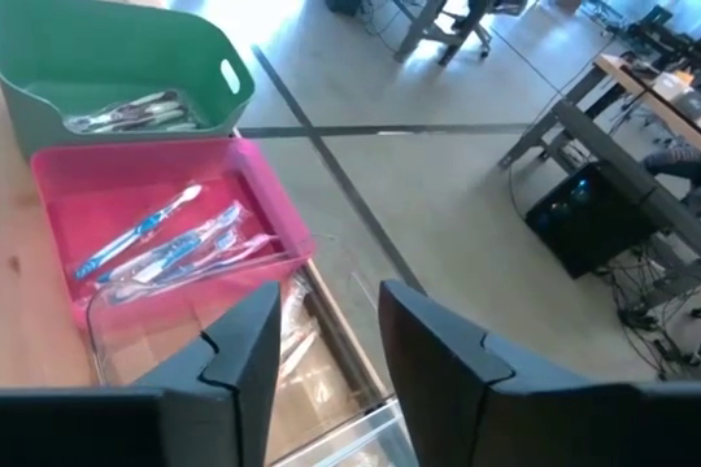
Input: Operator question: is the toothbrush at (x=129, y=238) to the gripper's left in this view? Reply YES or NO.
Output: YES
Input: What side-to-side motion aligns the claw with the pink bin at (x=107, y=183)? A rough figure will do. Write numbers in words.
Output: nine inches left
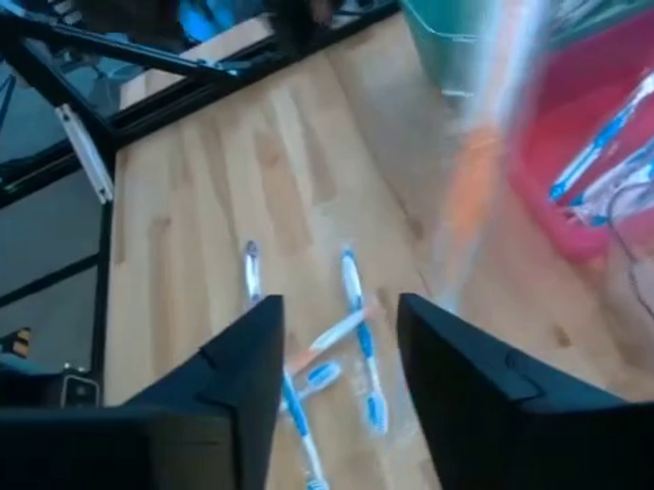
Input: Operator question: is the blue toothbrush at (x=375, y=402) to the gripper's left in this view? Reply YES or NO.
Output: NO
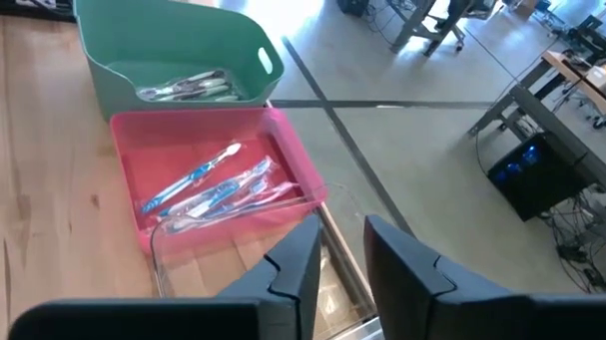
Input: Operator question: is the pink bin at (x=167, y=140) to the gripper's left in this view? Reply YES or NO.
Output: YES
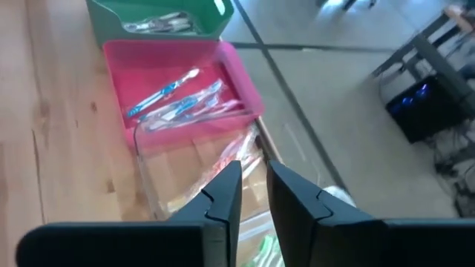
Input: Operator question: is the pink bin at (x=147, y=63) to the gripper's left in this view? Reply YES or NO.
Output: YES
